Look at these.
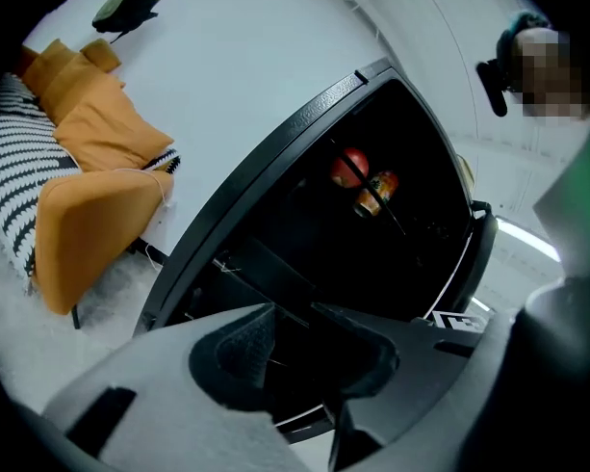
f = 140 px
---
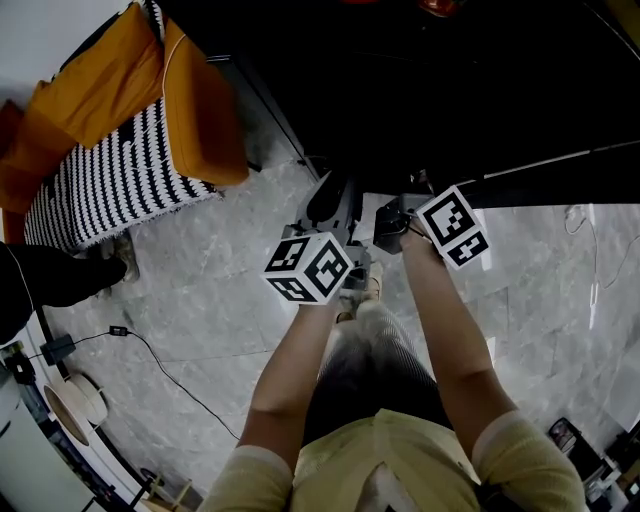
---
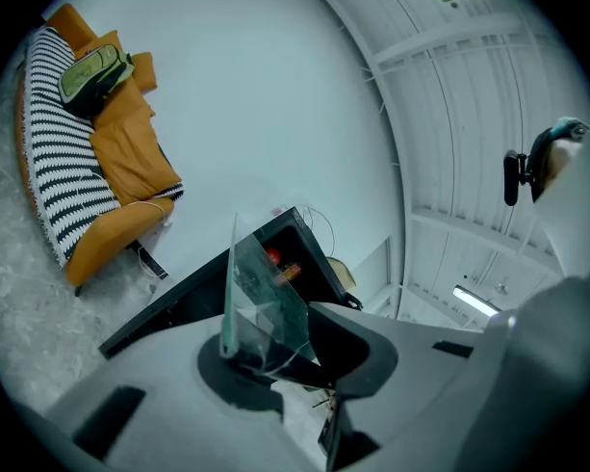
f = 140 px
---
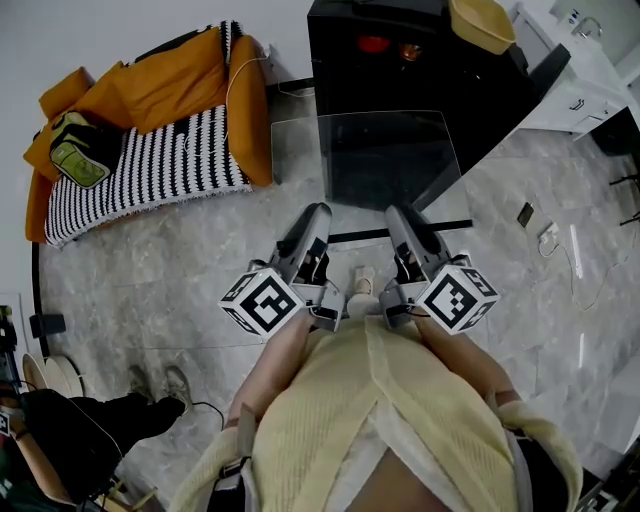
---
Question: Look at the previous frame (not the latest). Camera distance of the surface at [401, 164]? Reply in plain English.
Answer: I'd estimate 1422 millimeters.

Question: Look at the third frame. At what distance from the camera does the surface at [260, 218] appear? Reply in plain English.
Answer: Somewhere near 1041 millimeters.

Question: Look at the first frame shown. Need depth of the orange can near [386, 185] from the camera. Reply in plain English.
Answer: Maybe 259 millimeters.

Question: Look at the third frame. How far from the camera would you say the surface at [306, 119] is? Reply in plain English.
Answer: About 935 millimeters.

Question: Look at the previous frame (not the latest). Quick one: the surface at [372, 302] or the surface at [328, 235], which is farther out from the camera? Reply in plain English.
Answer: The farther one is the surface at [372, 302].

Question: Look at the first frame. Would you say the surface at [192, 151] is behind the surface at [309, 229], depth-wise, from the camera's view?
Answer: yes

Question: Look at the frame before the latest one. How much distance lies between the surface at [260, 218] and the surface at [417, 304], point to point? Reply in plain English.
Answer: About 3988 millimeters.

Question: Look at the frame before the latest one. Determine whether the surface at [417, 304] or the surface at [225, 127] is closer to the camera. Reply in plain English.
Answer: The surface at [225, 127] is closer.

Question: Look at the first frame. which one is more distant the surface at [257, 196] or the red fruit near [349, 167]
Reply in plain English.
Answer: The more distant is the red fruit near [349, 167].

